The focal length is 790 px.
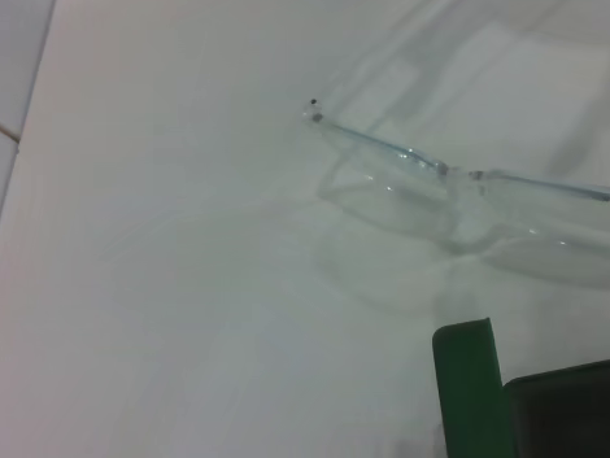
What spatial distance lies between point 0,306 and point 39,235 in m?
0.041

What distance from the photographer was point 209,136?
39.2cm

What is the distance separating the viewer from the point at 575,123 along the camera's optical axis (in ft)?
0.990

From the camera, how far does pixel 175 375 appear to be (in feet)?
1.122

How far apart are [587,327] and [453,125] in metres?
0.104

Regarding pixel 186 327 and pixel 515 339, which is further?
pixel 186 327

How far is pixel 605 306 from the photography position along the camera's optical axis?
10.54 inches

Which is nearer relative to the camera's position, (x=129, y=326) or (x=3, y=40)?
(x=129, y=326)

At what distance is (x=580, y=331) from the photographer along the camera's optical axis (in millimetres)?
268

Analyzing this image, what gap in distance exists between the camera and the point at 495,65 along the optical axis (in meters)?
0.330

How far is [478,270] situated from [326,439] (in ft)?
0.282

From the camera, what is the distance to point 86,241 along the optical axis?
401 mm

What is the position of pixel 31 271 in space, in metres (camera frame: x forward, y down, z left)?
(0.410, 0.022, 0.139)

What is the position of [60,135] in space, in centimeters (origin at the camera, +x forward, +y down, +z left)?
(44.3, -5.1, 13.3)

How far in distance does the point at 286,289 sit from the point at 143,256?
8.4 centimetres

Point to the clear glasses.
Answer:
(487, 193)

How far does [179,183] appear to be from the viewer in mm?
388

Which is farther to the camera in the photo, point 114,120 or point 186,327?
point 114,120
